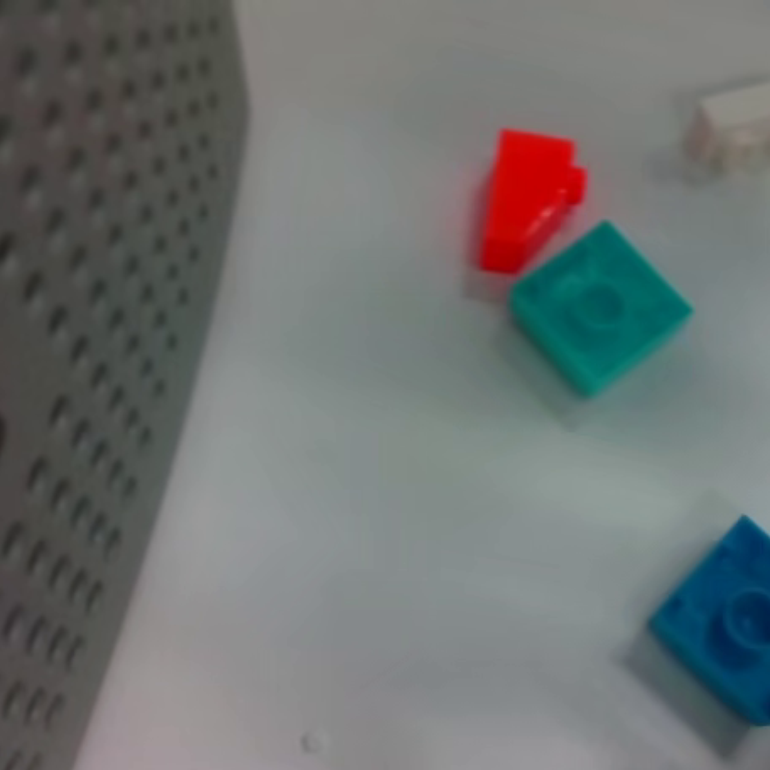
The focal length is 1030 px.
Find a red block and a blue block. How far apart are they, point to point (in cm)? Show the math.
Red block: at (537, 184), depth ≈ 25.4 cm
Blue block: at (750, 620), depth ≈ 22.1 cm
Gap across the image ≈ 10.9 cm
Depth gap = 25.4 - 22.1 = 3.3 cm
Total distance = √(gap across the image² + depth gap²) = √(10.9² + 3.3²) = 11.4 cm
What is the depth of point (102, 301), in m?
0.166
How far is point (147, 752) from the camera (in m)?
0.217
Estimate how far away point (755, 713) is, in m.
0.213
